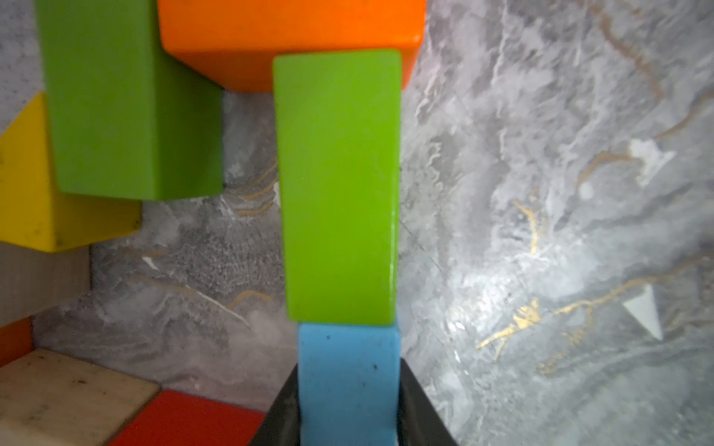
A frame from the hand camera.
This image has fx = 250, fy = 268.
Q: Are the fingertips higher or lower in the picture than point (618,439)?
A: Higher.
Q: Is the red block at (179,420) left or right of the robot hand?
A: Left.
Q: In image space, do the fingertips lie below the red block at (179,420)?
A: No.
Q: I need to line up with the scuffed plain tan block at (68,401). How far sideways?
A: 10.9 centimetres left.
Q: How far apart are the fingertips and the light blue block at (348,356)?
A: Roughly 3.2 centimetres.
